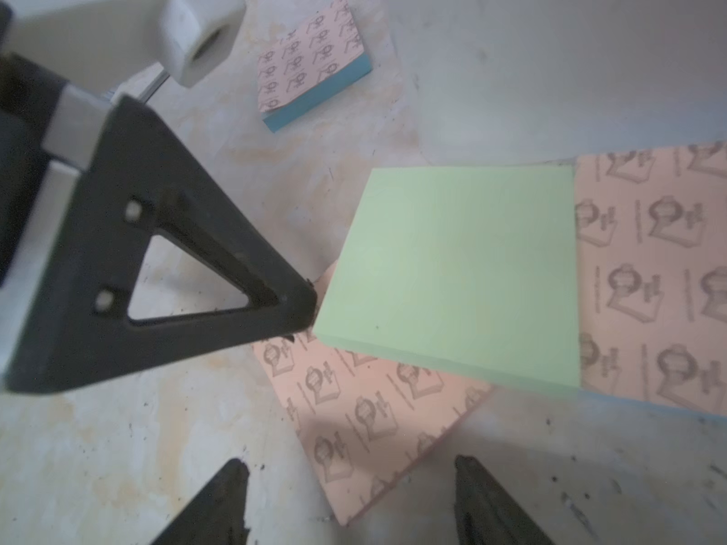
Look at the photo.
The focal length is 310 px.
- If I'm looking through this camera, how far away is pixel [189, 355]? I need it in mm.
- About 87 mm from the camera.
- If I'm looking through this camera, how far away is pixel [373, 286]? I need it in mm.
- About 111 mm from the camera.
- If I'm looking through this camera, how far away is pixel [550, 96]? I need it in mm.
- About 106 mm from the camera.
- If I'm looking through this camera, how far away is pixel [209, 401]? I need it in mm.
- About 143 mm from the camera.
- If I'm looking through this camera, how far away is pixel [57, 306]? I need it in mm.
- About 62 mm from the camera.
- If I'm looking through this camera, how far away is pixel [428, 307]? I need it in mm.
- About 102 mm from the camera.
